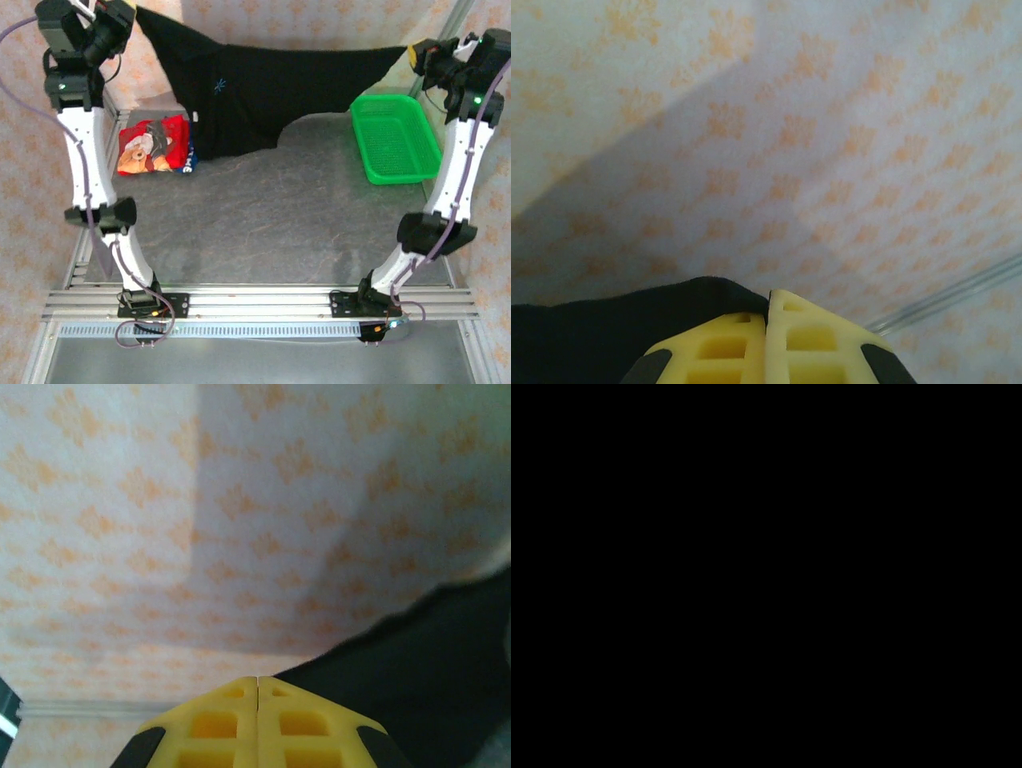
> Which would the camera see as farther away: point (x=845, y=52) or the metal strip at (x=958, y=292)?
The metal strip at (x=958, y=292).
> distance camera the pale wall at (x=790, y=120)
15.5 inches.
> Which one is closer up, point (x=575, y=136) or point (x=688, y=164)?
Point (x=575, y=136).
